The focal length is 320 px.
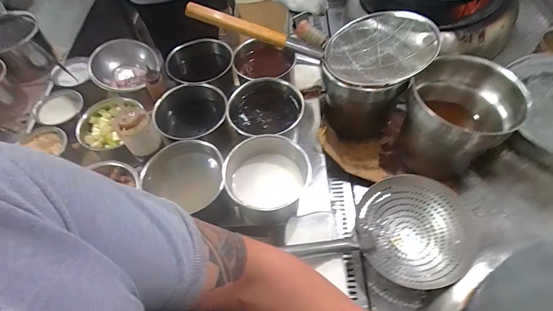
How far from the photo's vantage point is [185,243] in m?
0.26

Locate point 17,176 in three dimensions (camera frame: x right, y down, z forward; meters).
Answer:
(-0.142, 0.012, 0.177)

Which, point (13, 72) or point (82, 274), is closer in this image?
point (82, 274)

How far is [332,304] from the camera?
1.120ft

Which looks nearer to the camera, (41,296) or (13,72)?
(41,296)

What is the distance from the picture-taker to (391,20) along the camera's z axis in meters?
0.76

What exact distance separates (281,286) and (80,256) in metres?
0.20

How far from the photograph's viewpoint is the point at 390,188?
74.7cm

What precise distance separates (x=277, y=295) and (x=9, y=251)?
236 mm

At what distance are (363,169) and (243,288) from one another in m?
0.57

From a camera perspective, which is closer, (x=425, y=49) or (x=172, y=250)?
(x=172, y=250)

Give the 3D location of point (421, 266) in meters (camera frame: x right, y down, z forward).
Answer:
(0.304, 0.231, 0.671)

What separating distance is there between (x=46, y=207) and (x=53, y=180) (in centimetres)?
2.3

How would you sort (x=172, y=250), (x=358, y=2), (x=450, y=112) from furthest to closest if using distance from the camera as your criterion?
(x=358, y=2) > (x=450, y=112) > (x=172, y=250)

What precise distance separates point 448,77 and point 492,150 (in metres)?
0.21

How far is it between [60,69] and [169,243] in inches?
32.88

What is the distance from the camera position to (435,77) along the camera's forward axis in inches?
29.48

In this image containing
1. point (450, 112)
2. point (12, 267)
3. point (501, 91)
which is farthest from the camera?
point (450, 112)

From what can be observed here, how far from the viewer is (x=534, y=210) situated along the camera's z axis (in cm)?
71.3

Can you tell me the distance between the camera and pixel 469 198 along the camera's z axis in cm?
78.6

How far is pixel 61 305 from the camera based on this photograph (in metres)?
0.16

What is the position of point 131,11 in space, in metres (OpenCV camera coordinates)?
(-0.539, -0.536, 1.196)

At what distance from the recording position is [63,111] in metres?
0.82
